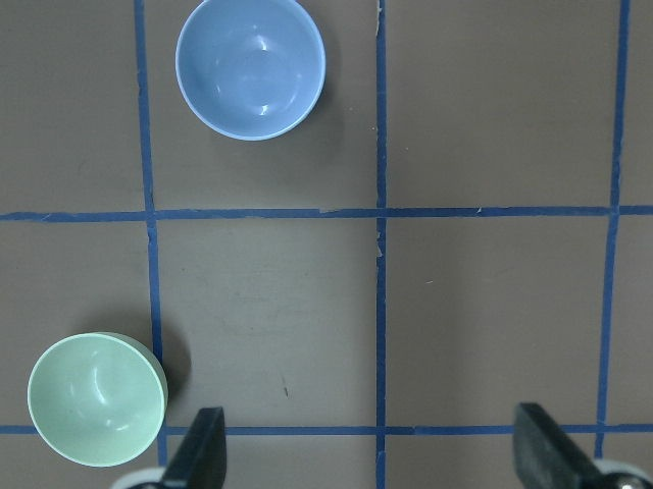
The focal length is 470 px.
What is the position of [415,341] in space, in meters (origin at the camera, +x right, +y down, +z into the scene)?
(0.093, 0.102, 0.506)

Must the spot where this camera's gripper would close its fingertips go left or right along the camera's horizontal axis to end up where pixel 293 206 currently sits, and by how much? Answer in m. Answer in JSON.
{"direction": "left", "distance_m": 0.050}

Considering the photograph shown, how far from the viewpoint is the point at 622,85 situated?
1.550 feet

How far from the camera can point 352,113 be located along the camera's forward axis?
0.480 m

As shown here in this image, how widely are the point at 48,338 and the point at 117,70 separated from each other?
0.295m

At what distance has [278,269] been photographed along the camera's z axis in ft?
1.638

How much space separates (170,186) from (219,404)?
0.792 feet

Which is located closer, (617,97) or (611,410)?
(617,97)

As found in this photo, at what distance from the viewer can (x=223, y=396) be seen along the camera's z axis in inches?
20.36

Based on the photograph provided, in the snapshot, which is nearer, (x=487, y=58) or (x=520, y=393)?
(x=487, y=58)

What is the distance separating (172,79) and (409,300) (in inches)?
13.09

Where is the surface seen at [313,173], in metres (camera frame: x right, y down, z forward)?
(-0.016, -0.075, 0.487)

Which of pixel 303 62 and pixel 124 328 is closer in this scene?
pixel 303 62

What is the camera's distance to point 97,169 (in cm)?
49.0

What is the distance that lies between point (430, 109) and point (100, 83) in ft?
1.100

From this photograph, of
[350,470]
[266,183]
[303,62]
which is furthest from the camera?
[350,470]

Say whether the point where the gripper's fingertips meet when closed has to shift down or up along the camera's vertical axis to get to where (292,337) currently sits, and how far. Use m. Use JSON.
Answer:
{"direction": "down", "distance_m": 0.041}

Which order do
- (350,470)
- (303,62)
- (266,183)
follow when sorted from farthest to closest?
(350,470) > (266,183) > (303,62)

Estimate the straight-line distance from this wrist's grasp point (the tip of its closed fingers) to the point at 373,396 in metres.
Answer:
0.371

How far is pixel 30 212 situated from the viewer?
0.496m

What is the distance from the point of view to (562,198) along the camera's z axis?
48.6 centimetres

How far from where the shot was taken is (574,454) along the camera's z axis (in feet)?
0.372

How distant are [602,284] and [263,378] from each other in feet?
1.223

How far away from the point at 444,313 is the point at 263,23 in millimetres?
342

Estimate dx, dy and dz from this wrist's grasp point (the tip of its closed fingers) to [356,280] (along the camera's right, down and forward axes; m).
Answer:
(0.016, -0.021, 0.339)

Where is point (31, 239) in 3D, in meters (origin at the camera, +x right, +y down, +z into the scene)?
(-0.315, -0.007, 0.499)

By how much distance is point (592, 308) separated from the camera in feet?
1.637
